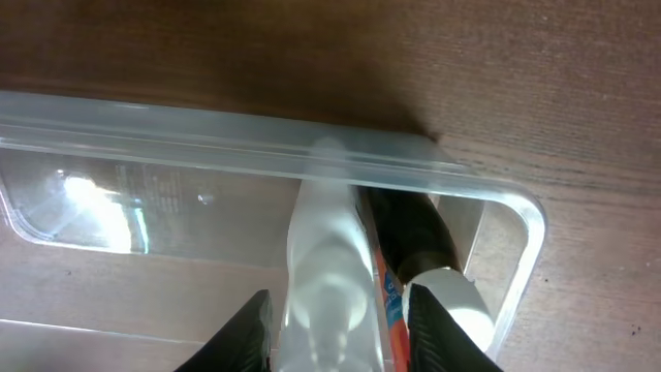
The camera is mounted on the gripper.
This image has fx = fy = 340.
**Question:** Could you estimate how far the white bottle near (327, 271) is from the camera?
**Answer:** approx. 11.0 cm

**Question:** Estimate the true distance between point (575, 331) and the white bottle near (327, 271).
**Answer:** approx. 26.8 cm

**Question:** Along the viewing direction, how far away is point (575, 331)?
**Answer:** approx. 26.5 cm

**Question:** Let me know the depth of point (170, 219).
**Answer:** approx. 23.8 cm

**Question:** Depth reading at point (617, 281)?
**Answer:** approx. 24.5 cm

